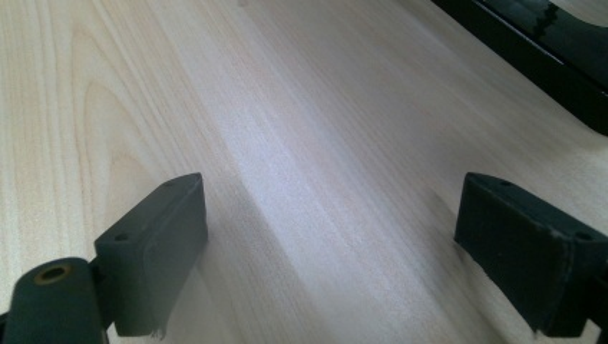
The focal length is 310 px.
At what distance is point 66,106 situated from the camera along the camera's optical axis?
12.9cm

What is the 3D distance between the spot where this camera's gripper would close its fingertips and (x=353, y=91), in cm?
4.6

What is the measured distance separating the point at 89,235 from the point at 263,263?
0.193 feet

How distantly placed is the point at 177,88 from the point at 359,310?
0.112m

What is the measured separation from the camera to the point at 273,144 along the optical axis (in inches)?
4.66

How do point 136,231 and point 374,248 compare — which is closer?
point 136,231

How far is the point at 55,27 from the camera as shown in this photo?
0.154 m

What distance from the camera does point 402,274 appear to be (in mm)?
94

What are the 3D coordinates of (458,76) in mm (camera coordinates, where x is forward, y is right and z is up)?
(133, 66, 41)

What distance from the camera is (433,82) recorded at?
0.132 meters

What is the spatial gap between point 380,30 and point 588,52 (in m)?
0.081

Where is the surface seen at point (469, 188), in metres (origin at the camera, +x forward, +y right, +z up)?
(0.081, 0.043, -0.004)

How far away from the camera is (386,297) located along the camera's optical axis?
9.1 centimetres

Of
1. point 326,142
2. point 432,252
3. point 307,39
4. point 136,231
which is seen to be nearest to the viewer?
point 136,231

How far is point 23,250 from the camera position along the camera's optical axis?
0.100 m

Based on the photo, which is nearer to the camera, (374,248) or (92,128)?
(374,248)

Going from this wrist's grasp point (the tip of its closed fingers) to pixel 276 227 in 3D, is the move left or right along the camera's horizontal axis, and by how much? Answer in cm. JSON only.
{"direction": "left", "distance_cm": 1.8}

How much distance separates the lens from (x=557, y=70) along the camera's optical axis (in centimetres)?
12.1

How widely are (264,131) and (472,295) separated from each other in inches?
3.49

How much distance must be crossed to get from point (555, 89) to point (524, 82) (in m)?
0.011

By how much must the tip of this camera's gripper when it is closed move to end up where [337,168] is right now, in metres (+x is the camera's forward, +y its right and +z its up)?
(0.000, 0.003, 0.008)

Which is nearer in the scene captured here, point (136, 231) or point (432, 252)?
point (136, 231)

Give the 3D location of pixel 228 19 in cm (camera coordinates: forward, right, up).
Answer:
(15.5, -3.7, 7.6)

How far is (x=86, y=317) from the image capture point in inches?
1.82

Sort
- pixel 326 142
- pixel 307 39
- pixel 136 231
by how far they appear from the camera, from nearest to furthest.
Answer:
pixel 136 231, pixel 326 142, pixel 307 39

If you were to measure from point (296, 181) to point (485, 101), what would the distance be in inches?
3.34

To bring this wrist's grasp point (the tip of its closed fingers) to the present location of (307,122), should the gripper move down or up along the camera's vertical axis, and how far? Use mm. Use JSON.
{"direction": "up", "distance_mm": 26}
